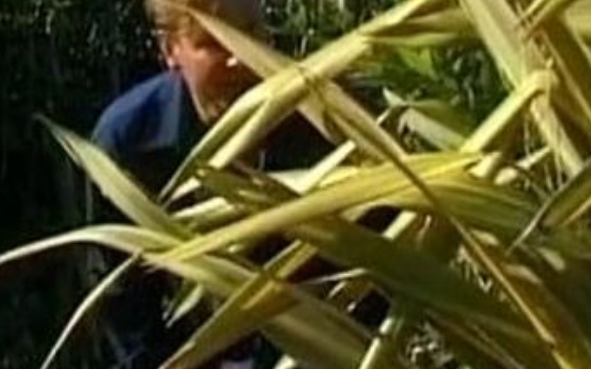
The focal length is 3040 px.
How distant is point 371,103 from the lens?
469cm

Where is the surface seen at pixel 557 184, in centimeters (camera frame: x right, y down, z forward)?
(30, 0, 352)

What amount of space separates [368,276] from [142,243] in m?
0.27

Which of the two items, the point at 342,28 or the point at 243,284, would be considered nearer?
the point at 243,284

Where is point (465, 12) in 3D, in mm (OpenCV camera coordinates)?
(199, -201, 3562)

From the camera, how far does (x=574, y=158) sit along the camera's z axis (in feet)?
11.3

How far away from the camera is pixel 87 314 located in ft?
11.4

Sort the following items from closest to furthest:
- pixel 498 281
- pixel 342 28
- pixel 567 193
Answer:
1. pixel 567 193
2. pixel 498 281
3. pixel 342 28

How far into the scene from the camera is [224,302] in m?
3.52

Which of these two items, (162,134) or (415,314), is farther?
(162,134)

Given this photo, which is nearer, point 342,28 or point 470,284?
point 470,284

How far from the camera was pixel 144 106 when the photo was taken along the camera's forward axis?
5.00 metres

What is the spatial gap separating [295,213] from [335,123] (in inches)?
13.5

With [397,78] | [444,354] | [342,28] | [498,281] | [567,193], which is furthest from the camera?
[342,28]

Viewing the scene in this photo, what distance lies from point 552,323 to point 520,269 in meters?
0.07

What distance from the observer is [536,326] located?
132 inches

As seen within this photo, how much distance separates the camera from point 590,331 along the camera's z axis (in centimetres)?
336

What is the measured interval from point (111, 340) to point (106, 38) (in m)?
8.38

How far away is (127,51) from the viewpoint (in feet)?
44.2

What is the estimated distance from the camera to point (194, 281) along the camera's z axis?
3585 mm

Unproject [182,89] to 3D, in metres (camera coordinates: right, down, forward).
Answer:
(-0.18, -0.16, 4.95)

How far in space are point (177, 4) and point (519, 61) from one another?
1.07 metres

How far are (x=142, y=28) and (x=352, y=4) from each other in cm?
531
